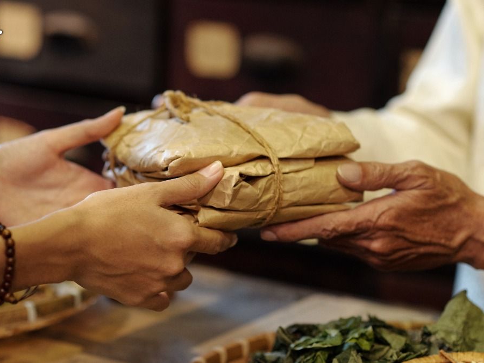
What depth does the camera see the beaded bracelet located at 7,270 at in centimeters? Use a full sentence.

The depth of the beaded bracelet located at 7,270 is 76.4 cm.

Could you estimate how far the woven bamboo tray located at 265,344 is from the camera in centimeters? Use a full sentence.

The camera's distance to the woven bamboo tray located at 265,344 comes out to 92.0 cm.

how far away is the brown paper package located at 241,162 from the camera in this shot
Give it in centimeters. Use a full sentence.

The depth at the brown paper package located at 241,162 is 84.0 cm.

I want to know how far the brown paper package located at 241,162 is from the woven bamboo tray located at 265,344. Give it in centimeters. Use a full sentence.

The distance from the brown paper package located at 241,162 to the woven bamboo tray located at 265,344 is 16.9 cm.

